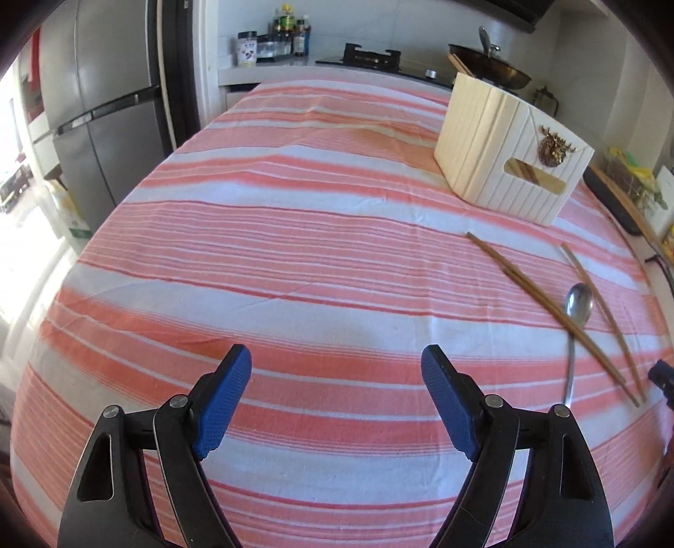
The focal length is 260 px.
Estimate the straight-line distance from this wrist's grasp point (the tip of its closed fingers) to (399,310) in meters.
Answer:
0.045

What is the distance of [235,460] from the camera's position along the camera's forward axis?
0.091 metres

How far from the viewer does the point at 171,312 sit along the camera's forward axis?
132mm

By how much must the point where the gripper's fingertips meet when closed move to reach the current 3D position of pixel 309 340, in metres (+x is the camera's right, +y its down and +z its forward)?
(-0.013, -0.003, 0.003)

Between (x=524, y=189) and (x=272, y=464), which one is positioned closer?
(x=272, y=464)

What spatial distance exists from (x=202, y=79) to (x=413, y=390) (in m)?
0.746

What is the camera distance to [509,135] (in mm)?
167

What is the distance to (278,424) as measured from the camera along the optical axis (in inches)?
4.12

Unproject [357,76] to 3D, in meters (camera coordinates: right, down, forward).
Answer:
(0.052, -0.475, 0.475)

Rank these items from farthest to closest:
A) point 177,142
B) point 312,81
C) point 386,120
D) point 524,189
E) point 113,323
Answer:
point 177,142 → point 312,81 → point 386,120 → point 524,189 → point 113,323

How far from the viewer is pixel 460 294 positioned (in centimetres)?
16.2

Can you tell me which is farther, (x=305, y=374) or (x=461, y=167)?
(x=461, y=167)

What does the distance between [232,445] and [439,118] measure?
1.935ft

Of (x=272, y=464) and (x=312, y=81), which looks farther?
(x=312, y=81)

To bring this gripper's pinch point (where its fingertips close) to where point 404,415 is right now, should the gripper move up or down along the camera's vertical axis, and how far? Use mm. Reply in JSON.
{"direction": "down", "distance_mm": 32}

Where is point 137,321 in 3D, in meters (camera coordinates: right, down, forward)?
(-0.121, 0.026, 0.124)

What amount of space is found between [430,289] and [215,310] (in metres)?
0.132

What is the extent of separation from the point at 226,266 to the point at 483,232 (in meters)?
0.212

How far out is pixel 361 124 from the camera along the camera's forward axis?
328mm

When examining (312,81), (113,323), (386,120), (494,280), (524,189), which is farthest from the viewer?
(312,81)

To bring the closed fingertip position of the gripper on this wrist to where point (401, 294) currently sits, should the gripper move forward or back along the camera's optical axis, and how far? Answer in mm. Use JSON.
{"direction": "forward", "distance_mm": 26}

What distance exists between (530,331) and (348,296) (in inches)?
5.42

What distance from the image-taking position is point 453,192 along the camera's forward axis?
0.244m

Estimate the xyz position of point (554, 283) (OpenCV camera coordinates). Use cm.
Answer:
(20.7, 0.4, 18.1)

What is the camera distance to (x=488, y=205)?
230mm

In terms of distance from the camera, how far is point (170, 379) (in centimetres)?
10.9
